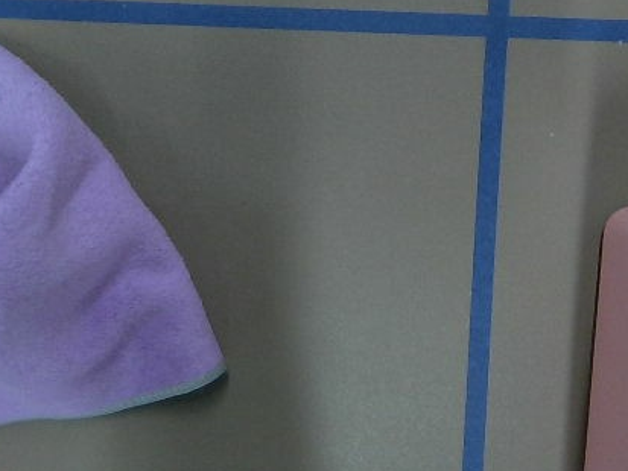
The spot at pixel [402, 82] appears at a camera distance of 321 mm.
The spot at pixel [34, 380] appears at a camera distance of 303 mm.
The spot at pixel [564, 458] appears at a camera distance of 338 mm.
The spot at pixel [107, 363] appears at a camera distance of 326 mm.
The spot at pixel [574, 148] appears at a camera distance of 319 mm.
